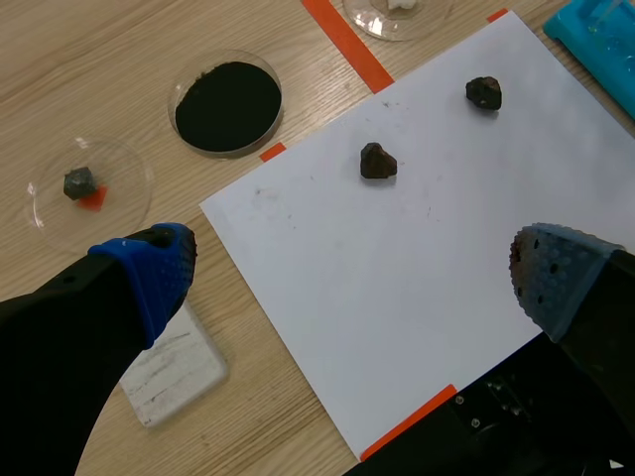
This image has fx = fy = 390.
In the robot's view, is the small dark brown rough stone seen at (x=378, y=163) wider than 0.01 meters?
Yes.

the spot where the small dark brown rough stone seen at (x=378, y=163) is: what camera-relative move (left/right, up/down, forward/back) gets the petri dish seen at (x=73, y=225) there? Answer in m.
0.225 right / 0.043 up / 0.014 back

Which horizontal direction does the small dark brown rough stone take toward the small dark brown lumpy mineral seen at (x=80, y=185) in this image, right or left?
left

